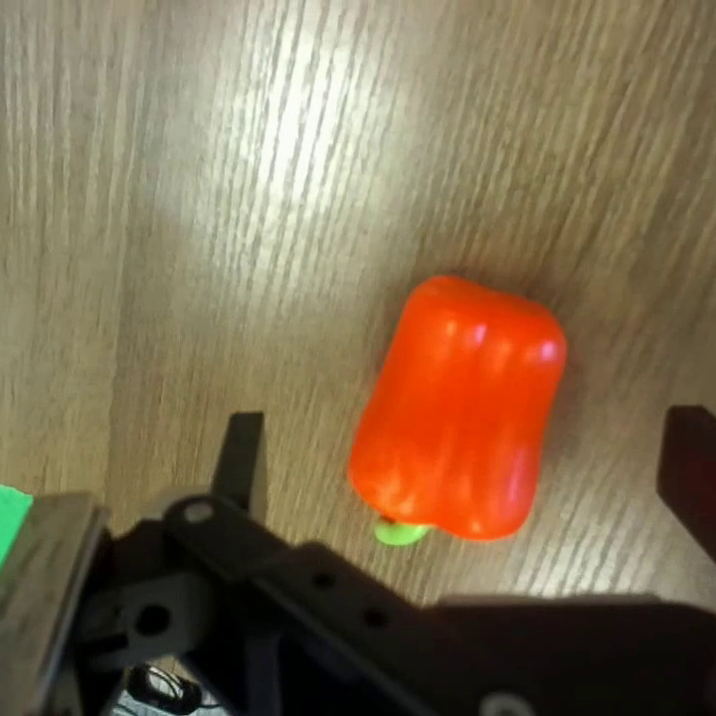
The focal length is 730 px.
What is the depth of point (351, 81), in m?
0.18
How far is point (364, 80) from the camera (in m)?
0.18
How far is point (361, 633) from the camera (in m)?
0.08
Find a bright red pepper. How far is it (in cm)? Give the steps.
Location: (444, 460)
Edges: (430, 524), (486, 288)
Size in pixels = √((486 - 430)² + (524 - 288)²) = 243 px
Real size ≈ 6.0 cm
Distance from the camera = focal length × real size / size in pixels = 730 × 6.0 / 243 = 18.0 cm
